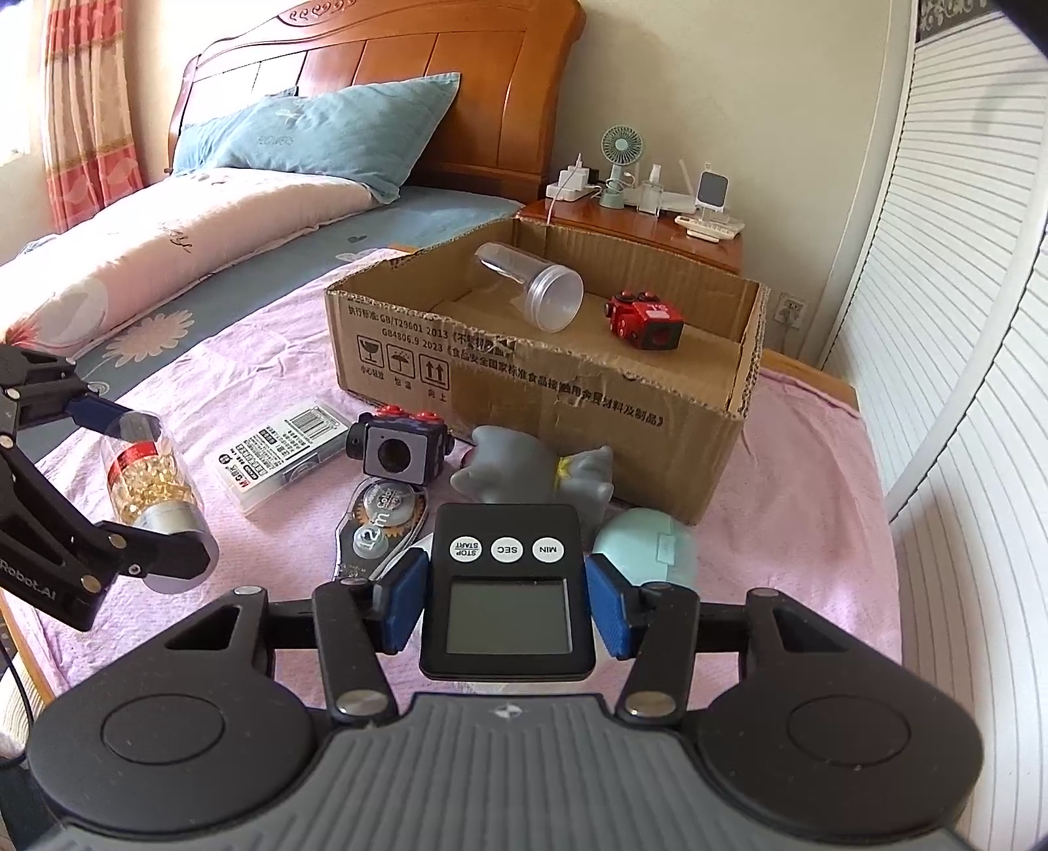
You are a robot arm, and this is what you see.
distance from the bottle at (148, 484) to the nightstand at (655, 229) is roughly 1.020 m
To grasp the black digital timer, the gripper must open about 0.038 m.
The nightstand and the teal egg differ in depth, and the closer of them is the teal egg.
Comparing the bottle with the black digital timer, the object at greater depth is the bottle.
